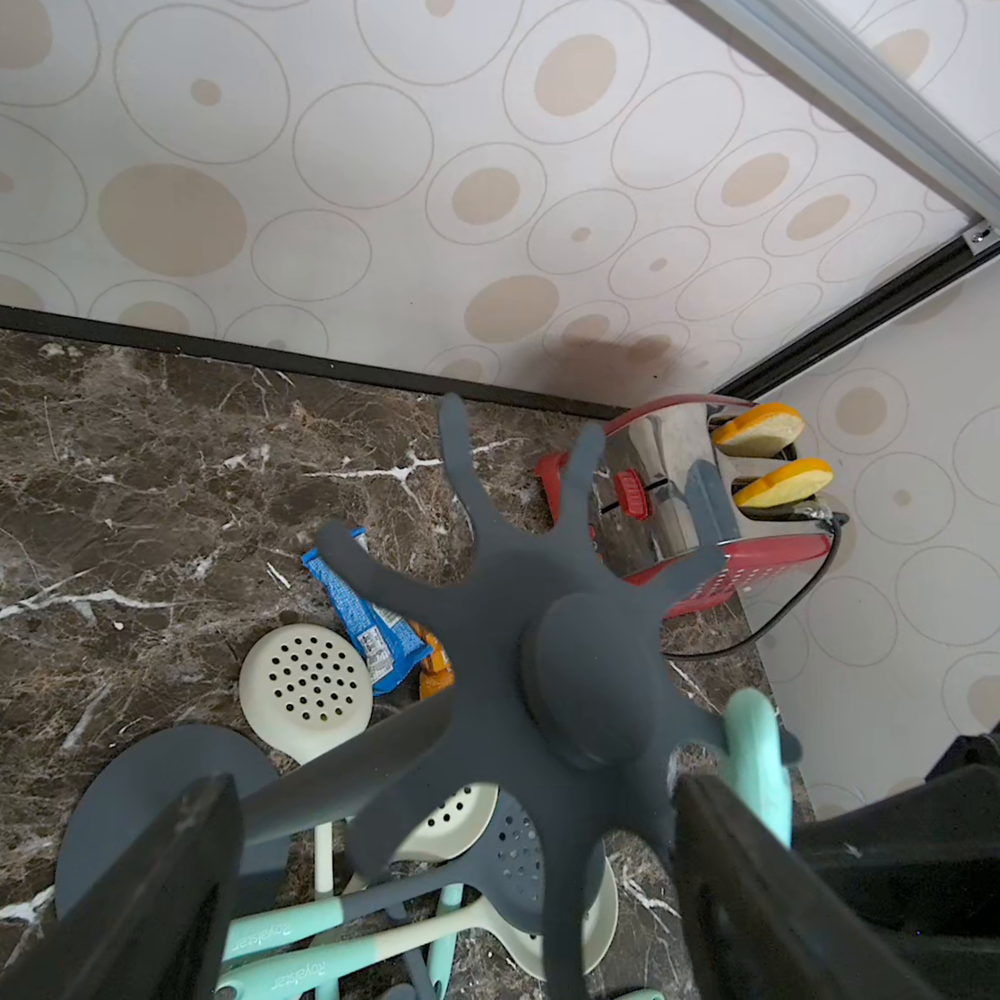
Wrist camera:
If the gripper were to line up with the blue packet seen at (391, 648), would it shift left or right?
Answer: left
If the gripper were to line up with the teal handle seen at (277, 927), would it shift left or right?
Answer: left
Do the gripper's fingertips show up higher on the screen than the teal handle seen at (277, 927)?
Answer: yes
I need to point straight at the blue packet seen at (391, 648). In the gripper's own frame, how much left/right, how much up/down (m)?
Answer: 0.051 m to the left, 0.266 m down
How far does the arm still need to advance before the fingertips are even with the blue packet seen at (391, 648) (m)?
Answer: about 0.317 m
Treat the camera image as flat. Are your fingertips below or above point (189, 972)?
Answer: above
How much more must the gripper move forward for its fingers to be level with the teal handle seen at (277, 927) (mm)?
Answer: about 148 mm
